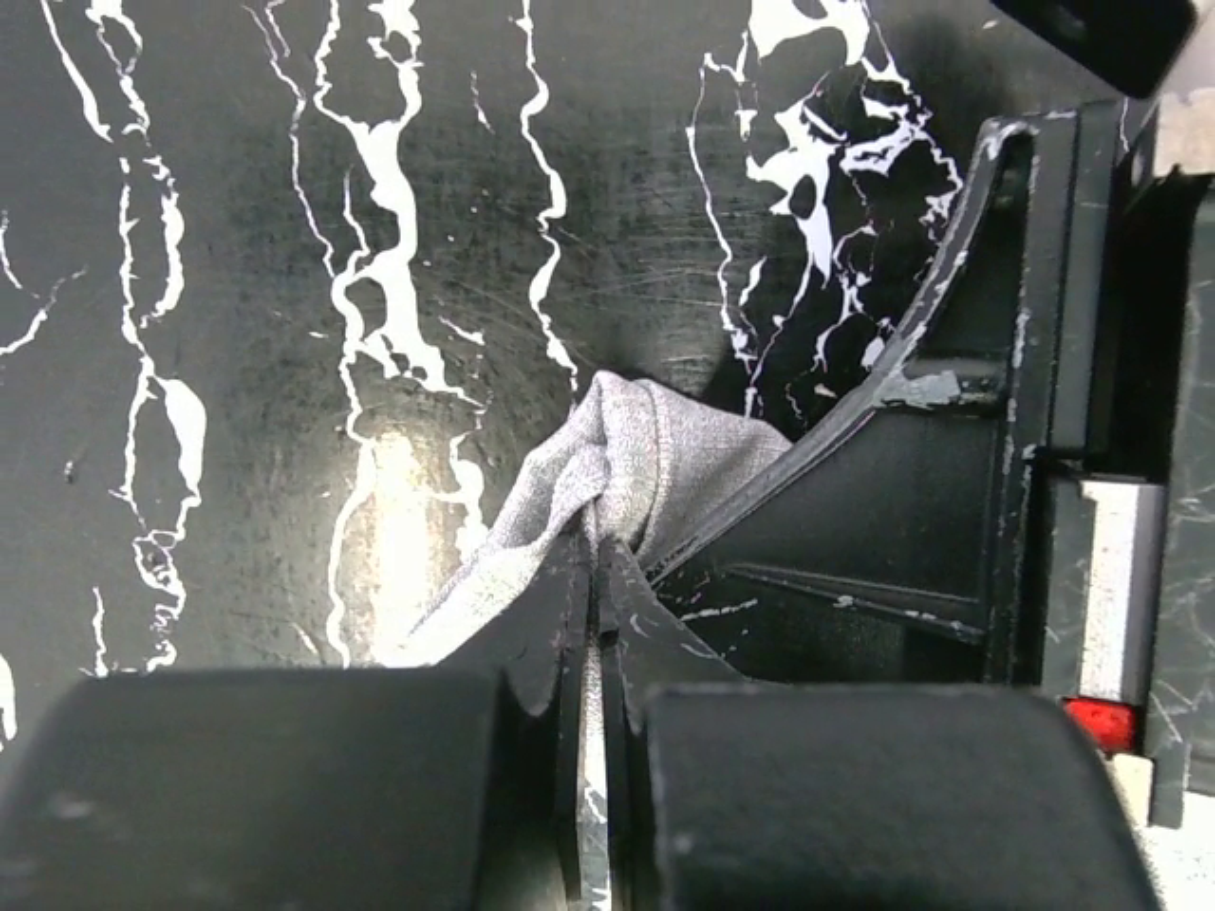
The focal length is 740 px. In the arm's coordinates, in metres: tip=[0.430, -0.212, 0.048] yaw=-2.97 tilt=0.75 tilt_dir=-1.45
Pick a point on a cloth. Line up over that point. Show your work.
Cloth: at (642, 460)
Spot straight below the gripper: (594, 521)
Gap right in the image ~ 0.009 m
Gap up in the image ~ 0.019 m
Image right, in the arm's axes = (cos(yaw), sin(yaw)) = (cos(-2.97), sin(-2.97)) = (-0.985, -0.171)
Image up, in the arm's axes = (-sin(yaw), cos(yaw)) = (0.171, -0.985)
Move = gap right * image right + gap up * image up = 0.009 * (-0.985, -0.171) + 0.019 * (0.171, -0.985) = (-0.006, -0.020) m
New position = tip + move = (0.430, -0.212) + (-0.006, -0.020) = (0.424, -0.232) m
Distance to move = sqrt((-0.006)**2 + (-0.020)**2) = 0.021 m
Already lined up (within 0.02 m)? 0.021 >= 0.02, so no
